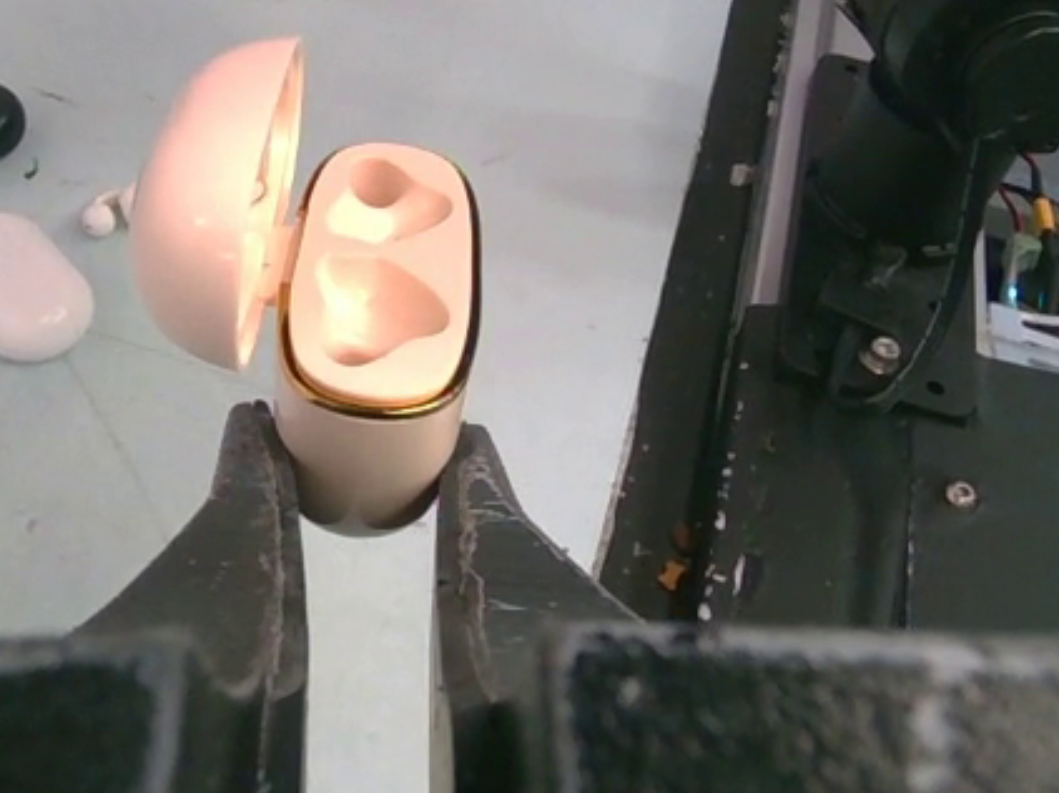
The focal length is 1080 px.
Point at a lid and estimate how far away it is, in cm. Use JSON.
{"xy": [214, 184], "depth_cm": 11.1}
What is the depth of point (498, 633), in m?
0.077
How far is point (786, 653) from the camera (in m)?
0.035
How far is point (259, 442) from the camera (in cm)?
12.7
